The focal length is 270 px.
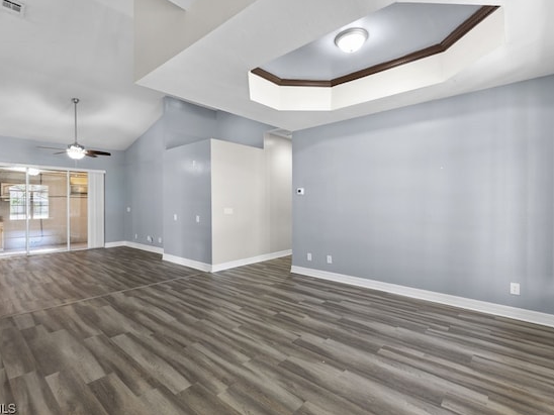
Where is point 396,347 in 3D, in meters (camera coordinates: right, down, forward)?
(1.15, 1.35, 2.63)

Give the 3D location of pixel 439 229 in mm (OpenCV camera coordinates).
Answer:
(2242, 306, 3798)

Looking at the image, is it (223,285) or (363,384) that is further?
(223,285)

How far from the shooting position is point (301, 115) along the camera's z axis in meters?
4.42

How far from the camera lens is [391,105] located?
3.99m

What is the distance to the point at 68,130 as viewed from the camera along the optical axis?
7.37 metres

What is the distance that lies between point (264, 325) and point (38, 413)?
1.95m

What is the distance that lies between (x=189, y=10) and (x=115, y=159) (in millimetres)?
8038

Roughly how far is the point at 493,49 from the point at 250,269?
4931 millimetres

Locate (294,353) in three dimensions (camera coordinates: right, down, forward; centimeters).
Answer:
(16, 136, 250)

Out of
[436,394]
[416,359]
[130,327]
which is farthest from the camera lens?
[130,327]

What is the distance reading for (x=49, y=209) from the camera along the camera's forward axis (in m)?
7.84

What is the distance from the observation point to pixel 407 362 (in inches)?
93.9

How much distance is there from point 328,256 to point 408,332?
2130 millimetres

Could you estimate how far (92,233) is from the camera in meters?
8.46

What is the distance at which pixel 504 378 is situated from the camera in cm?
219

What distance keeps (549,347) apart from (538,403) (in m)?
1.05

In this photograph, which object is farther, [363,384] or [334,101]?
[334,101]

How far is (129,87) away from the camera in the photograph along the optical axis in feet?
20.1

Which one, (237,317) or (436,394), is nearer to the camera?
(436,394)

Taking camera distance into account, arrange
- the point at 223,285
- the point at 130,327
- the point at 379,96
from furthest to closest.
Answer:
1. the point at 223,285
2. the point at 379,96
3. the point at 130,327

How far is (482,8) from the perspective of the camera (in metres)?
2.51

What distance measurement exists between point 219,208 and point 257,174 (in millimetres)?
1337
